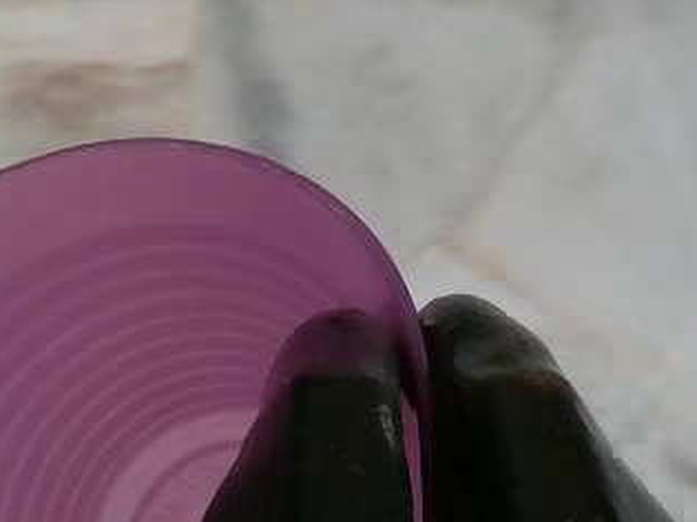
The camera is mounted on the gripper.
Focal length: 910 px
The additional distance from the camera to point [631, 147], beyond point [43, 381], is 67cm.
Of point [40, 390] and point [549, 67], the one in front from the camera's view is point [40, 390].
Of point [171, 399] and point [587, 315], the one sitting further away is point [587, 315].
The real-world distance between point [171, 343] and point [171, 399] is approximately 1cm.
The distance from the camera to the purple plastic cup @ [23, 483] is 13cm.
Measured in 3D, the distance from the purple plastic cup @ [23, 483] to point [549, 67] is 76cm.
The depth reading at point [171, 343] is 13cm.
